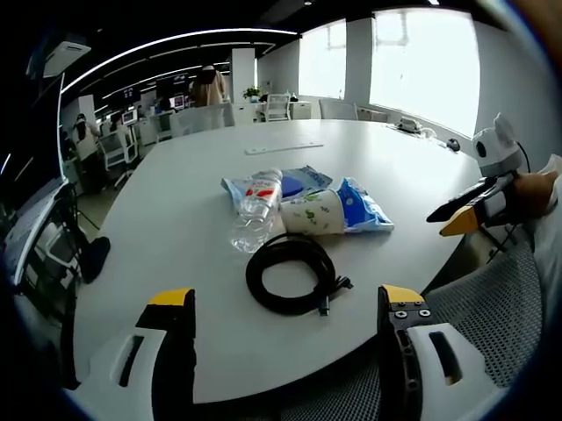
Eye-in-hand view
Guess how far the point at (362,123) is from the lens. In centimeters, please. 126.5 centimeters
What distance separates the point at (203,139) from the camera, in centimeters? 79.5 centimeters
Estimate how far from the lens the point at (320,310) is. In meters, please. 0.170 meters
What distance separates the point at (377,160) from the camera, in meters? 0.581 meters
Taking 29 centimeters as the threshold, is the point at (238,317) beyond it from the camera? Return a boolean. false
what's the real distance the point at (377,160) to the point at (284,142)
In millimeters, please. 356 millimeters
